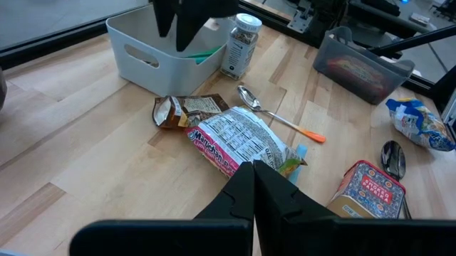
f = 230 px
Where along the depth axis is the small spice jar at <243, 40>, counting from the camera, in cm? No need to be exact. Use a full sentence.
The small spice jar at <243, 40> sits 39 cm from the camera.
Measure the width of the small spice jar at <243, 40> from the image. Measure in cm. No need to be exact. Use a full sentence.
The true width of the small spice jar at <243, 40> is 5 cm.
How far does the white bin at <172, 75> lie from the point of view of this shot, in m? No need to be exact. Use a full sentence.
The range from the camera to the white bin at <172, 75> is 0.32 m.
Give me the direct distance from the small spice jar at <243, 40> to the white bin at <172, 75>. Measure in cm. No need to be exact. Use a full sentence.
The real-world distance between the small spice jar at <243, 40> and the white bin at <172, 75> is approximately 15 cm.
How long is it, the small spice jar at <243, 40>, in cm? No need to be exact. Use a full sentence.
The true length of the small spice jar at <243, 40>, not its pixel size, is 11 cm.
